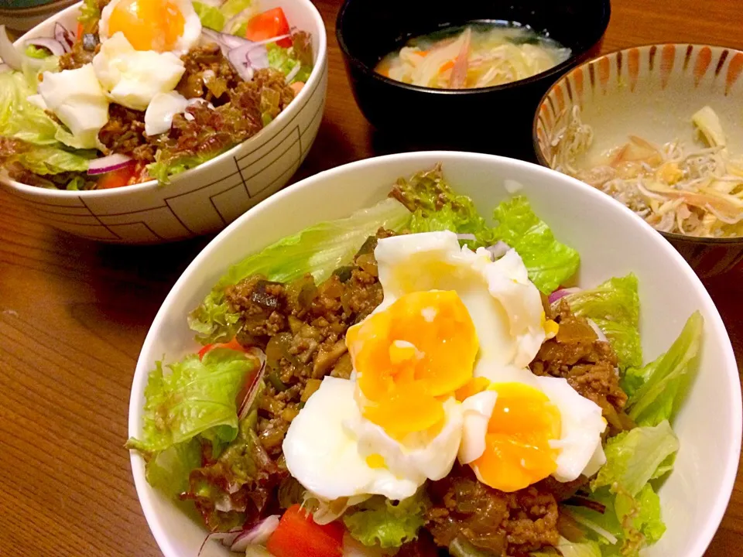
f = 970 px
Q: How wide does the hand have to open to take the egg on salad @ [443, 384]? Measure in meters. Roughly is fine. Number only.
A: 0.08
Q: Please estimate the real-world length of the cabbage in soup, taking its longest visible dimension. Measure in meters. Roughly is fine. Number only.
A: 0.09
